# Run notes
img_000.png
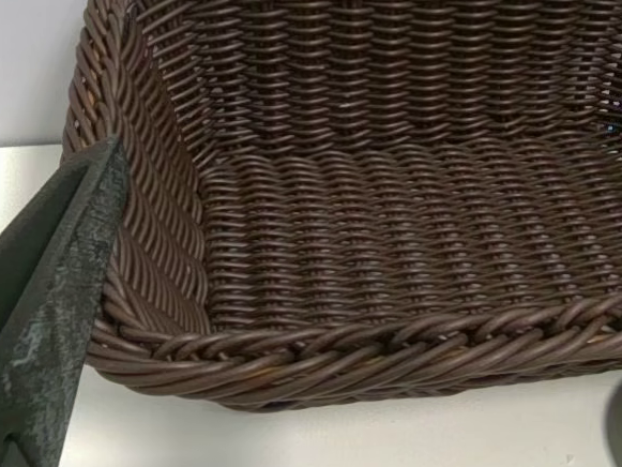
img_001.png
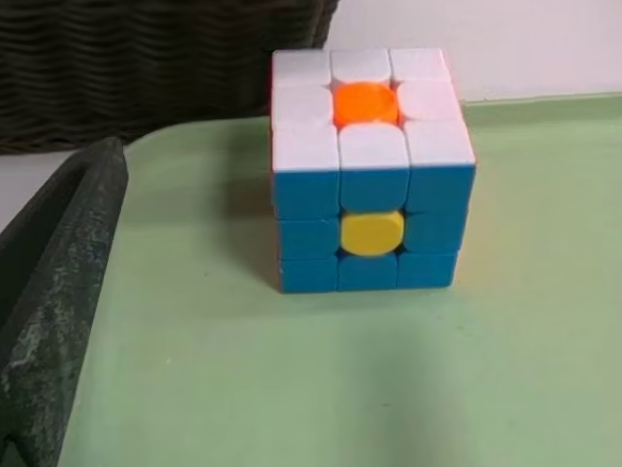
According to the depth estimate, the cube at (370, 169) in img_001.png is 18.4 centimetres from the camera.
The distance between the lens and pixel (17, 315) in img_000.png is 8.1 centimetres.
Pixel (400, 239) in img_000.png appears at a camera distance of 31.6 centimetres.
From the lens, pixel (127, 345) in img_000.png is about 18.3 centimetres away.
